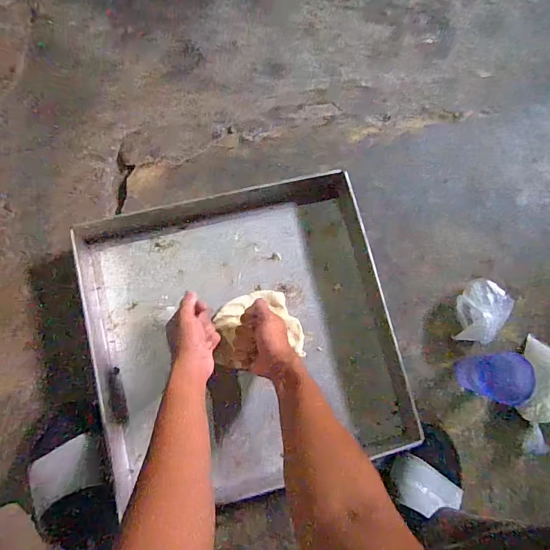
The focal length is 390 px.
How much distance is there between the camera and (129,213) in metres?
0.673

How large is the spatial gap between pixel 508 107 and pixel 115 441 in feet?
3.010

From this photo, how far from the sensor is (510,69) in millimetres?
782

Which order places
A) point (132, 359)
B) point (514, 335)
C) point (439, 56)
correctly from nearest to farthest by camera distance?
point (132, 359) < point (514, 335) < point (439, 56)

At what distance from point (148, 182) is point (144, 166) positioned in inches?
1.23

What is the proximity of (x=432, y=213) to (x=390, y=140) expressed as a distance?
0.158 m

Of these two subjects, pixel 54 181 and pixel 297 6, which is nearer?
pixel 54 181

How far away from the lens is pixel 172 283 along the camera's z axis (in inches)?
26.19

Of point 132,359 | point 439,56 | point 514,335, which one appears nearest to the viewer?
point 132,359

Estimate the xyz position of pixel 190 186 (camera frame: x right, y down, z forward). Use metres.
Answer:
(-0.148, -0.156, 0.690)

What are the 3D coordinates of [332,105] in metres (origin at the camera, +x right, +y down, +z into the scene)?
(0.107, -0.316, 0.733)

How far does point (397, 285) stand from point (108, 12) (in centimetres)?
72.5

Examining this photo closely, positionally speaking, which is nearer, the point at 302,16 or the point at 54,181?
the point at 54,181

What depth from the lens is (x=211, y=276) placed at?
0.674m

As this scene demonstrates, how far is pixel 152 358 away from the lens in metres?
0.637

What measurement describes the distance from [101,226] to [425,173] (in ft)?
1.915

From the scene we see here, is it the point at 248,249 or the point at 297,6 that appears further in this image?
the point at 297,6

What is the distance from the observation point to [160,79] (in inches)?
28.10

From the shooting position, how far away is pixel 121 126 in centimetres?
70.0

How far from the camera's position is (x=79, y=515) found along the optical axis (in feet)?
1.727

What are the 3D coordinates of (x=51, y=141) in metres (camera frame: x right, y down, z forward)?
(-0.390, -0.232, 0.686)

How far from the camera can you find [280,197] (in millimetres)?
679

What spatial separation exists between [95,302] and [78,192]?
0.199 meters
